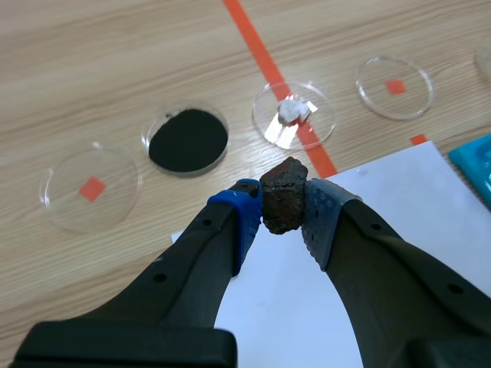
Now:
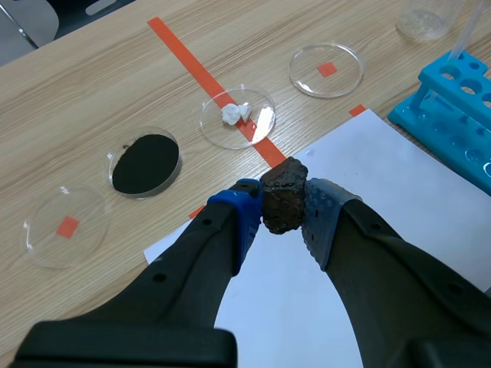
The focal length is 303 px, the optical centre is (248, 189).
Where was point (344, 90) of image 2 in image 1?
[408, 114]
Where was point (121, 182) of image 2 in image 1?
[158, 153]
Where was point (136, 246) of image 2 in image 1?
[164, 228]
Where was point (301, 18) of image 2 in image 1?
[377, 23]
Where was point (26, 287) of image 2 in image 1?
[37, 244]
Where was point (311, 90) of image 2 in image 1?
[374, 105]
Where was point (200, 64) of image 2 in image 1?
[263, 45]
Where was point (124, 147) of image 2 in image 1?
[167, 116]
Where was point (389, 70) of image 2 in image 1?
[458, 105]
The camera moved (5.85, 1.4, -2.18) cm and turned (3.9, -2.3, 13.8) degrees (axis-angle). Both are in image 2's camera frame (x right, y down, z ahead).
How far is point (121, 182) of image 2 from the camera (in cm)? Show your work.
Same point in image 1: (158, 153)
Lens distortion: small
Corrected for the turn = (158, 153) rotated by (-3.9, 2.3, -13.8) degrees = (168, 195)
Disparity in x = 168 − 121 = 47 px
Pixels from centre = 168 − 248 = -80 px
Depth = (focal length × move right − pixels from centre × move ahead) ÷ disparity = (303 × 5.85 − (-80) × (-2.18)) ÷ 47 = (1772.55 − 174.4) ÷ 47 = 1598.15 ÷ 47 = 34.0 cm
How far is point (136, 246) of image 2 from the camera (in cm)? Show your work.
Same point in image 1: (164, 228)
Lens distortion: small
Corrected for the turn = (164, 228) rotated by (-3.9, 2.3, -13.8) degrees = (190, 266)
Disparity in x = 190 − 136 = 54 px
Pixels from centre = 190 − 248 = -58 px
Depth = (focal length × move right − pixels from centre × move ahead) ÷ disparity = (303 × 5.85 − (-58) × (-2.18)) ÷ 54 = (1772.55 − 126.44) ÷ 54 = 1646.11 ÷ 54 = 30.5 cm
